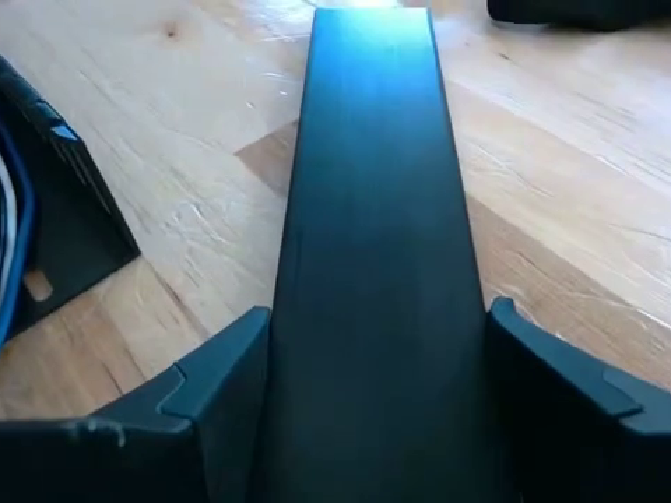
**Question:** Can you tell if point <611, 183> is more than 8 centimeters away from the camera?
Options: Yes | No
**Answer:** Yes

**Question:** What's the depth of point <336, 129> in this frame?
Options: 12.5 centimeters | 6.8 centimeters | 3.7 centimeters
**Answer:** 12.5 centimeters

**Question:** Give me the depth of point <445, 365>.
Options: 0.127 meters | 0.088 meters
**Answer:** 0.088 meters

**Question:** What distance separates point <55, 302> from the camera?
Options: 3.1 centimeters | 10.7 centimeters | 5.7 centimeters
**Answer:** 10.7 centimeters

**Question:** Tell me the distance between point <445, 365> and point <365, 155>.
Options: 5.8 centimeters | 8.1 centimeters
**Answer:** 5.8 centimeters

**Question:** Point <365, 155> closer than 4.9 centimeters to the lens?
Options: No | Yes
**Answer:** No

